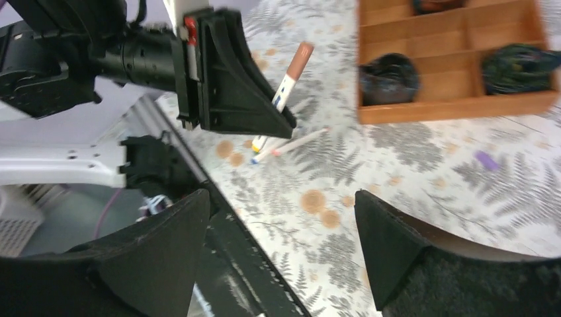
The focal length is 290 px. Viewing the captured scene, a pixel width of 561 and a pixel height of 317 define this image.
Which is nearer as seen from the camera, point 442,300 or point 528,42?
point 442,300

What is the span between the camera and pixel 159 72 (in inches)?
9.91

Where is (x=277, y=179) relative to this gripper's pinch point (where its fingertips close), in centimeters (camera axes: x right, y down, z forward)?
(-0.9, 1.3, 36.1)

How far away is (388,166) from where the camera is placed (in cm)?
45.1

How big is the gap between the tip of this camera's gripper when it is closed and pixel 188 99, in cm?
15.0

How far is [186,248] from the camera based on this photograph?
0.114 meters

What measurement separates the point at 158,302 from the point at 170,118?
2.059 ft

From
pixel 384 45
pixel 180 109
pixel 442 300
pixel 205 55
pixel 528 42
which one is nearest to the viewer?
pixel 442 300

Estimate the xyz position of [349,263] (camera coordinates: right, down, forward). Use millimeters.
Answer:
(98, 149, 420)

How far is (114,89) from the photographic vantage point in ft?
2.248

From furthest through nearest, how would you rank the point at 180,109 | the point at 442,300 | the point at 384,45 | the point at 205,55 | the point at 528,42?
the point at 384,45, the point at 528,42, the point at 180,109, the point at 205,55, the point at 442,300

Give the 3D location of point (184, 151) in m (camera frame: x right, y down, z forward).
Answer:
(-0.208, -0.022, 0.608)

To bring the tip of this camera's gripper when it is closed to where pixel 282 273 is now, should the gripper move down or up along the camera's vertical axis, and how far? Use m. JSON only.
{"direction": "down", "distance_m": 0.157}

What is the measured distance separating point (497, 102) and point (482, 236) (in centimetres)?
18.5

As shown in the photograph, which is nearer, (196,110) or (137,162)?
(196,110)

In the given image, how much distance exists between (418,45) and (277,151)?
31.3 cm

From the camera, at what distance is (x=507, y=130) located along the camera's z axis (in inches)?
16.22

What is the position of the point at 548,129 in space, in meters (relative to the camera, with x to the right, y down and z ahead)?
(0.369, -0.045, 0.395)

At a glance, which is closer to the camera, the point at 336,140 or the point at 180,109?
the point at 180,109

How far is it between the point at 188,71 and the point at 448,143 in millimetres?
385

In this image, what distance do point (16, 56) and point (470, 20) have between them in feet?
1.948

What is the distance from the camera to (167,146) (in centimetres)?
48.8

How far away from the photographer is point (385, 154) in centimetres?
46.0

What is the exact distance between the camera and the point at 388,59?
450 millimetres

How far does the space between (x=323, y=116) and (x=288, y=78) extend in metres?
0.283

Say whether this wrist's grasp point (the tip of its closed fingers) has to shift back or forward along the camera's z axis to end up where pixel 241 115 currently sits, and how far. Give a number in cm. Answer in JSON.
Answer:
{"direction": "forward", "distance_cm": 12.0}

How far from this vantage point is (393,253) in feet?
0.314
